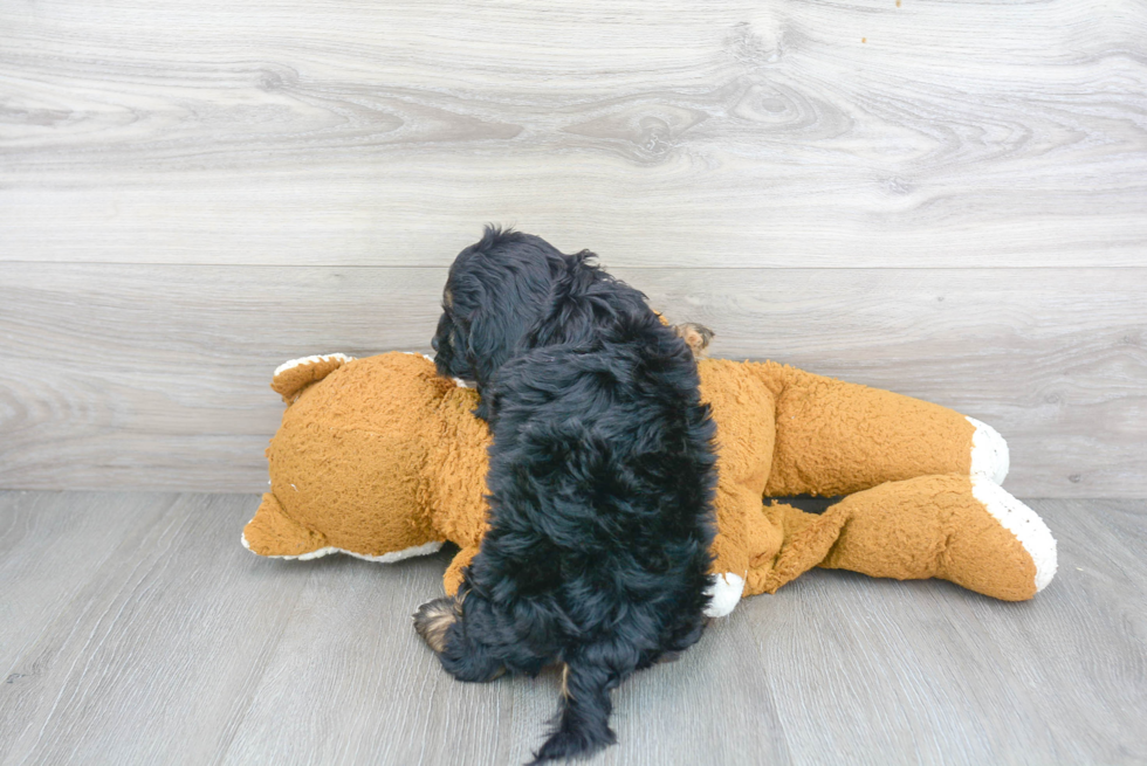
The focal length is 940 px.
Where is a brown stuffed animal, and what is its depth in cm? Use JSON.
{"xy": [770, 440], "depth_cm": 74.7}
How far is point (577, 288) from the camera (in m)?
0.619
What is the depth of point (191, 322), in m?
0.824
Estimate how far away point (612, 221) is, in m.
0.791
